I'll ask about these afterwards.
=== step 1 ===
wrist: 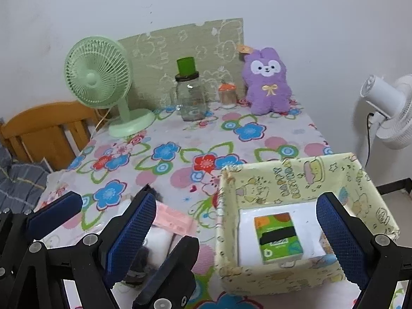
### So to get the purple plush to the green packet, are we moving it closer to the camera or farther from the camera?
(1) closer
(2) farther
1

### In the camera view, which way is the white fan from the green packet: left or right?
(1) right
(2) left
1

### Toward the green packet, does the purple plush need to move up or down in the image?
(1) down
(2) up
1

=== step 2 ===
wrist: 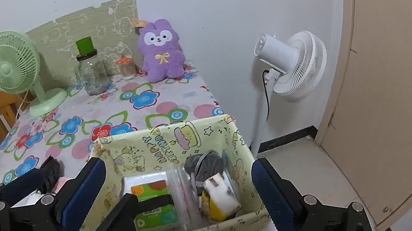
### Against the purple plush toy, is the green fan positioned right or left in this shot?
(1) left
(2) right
1

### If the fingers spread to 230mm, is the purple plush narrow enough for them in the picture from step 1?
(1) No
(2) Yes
2

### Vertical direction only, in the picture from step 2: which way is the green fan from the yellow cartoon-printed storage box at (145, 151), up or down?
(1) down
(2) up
2

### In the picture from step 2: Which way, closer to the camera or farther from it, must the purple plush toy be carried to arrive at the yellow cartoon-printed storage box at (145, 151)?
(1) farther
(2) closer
2

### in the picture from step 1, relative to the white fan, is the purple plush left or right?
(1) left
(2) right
1

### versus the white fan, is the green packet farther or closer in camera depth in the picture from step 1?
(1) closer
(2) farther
1

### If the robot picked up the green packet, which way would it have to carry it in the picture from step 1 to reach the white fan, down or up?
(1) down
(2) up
2

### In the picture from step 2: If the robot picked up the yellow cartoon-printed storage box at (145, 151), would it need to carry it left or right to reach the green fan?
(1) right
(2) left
2

